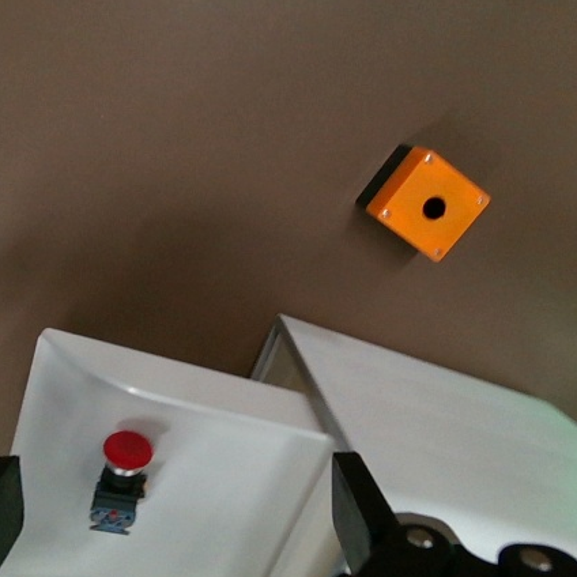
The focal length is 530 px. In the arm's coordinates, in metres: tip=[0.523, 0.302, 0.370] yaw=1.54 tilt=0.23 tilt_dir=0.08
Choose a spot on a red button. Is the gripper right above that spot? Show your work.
Red button: pixel (125, 466)
Spot straight below the gripper: (187, 202)
Error right in the picture ~ -0.049 m
Error up in the picture ~ -0.163 m
Picture right, in the arm's axes = (cos(yaw), sin(yaw)) = (cos(1.54), sin(1.54)) = (0.031, 1.000)
Picture up, in the arm's axes = (-sin(yaw), cos(yaw)) = (-1.000, 0.031)
Move = error right * picture right + error up * picture up = -0.049 * (0.031, 1.000) + (-0.163) * (-1.000, 0.031) = (0.161, -0.054) m
Target = tip + move = (0.523, 0.302) + (0.161, -0.054) = (0.684, 0.248) m
Distance to move = sqrt(0.161**2 + (-0.054)**2) = 0.170 m
Lined up (within 0.02 m)? 0.170 >= 0.02, so no
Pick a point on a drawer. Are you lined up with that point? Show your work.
Drawer: pixel (67, 393)
Spot straight below the gripper: (187, 202)
Error right in the picture ~ -0.094 m
Error up in the picture ~ -0.113 m
Picture right, in the arm's axes = (cos(yaw), sin(yaw)) = (cos(1.54), sin(1.54)) = (0.031, 1.000)
Picture up, in the arm's axes = (-sin(yaw), cos(yaw)) = (-1.000, 0.031)
Move = error right * picture right + error up * picture up = -0.094 * (0.031, 1.000) + (-0.113) * (-1.000, 0.031) = (0.110, -0.098) m
Target = tip + move = (0.523, 0.302) + (0.110, -0.098) = (0.633, 0.204) m
Distance to move = sqrt(0.110**2 + (-0.098)**2) = 0.147 m
Lined up (within 0.02 m)? 0.147 >= 0.02, so no
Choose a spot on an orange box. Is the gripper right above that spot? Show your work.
Orange box: pixel (426, 203)
Spot straight below the gripper: (187, 202)
Error right in the picture ~ 0.219 m
Error up in the picture ~ 0.007 m
Picture right, in the arm's axes = (cos(yaw), sin(yaw)) = (cos(1.54), sin(1.54)) = (0.031, 1.000)
Picture up, in the arm's axes = (-sin(yaw), cos(yaw)) = (-1.000, 0.031)
Move = error right * picture right + error up * picture up = 0.219 * (0.031, 1.000) + 0.007 * (-1.000, 0.031) = (0.000, 0.219) m
Target = tip + move = (0.523, 0.302) + (0.000, 0.219) = (0.523, 0.521) m
Distance to move = sqrt(0.000**2 + 0.219**2) = 0.219 m
Lined up (within 0.02 m)? 0.219 >= 0.02, so no
